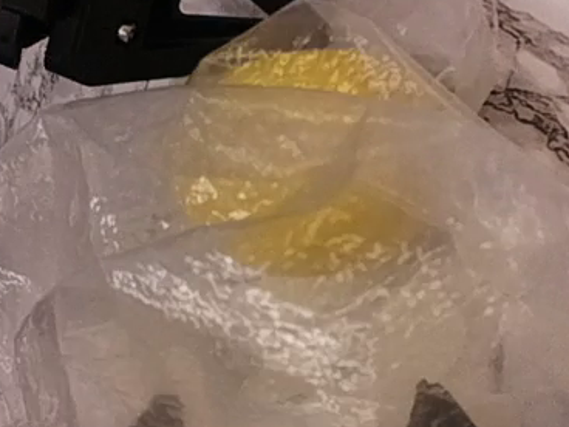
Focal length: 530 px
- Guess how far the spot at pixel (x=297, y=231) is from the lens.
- Roughly 16.4 centimetres.
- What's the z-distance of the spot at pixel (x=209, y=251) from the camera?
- 17.3 centimetres, roughly.
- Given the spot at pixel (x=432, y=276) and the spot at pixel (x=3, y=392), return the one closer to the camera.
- The spot at pixel (x=432, y=276), I think.
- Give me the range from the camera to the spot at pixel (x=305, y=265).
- It's roughly 16.3 centimetres from the lens.
